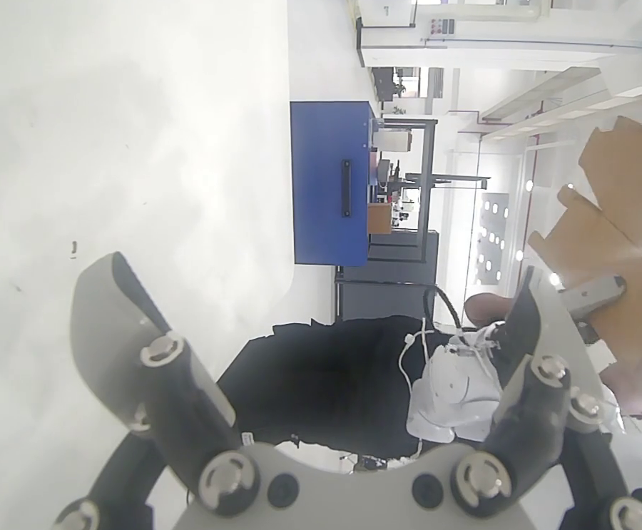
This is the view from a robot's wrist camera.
In camera coordinates, point column 484, row 250 has a depth of 25 feet.
Relative to the camera, point column 491, row 158 is deeper than point column 77, row 142 by 25 feet.
Checking point column 528, row 166 against point column 380, row 53, the one with less depth is point column 380, row 53.
Given point column 171, row 194 and point column 617, row 4, the farther one from the lens is point column 617, row 4.
